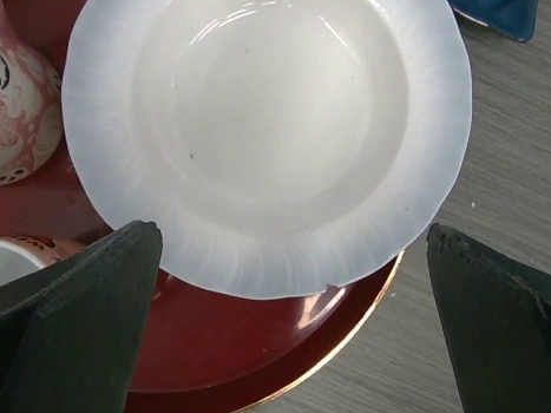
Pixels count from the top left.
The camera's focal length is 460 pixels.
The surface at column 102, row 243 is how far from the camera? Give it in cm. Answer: 12.9 centimeters
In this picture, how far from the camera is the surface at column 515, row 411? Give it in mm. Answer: 92 millimeters
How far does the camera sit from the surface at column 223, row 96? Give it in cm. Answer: 25.8 centimeters
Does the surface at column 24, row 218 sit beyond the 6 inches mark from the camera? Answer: yes
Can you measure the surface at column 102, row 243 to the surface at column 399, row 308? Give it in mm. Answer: 196 millimeters
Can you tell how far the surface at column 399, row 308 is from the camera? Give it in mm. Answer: 275 millimeters
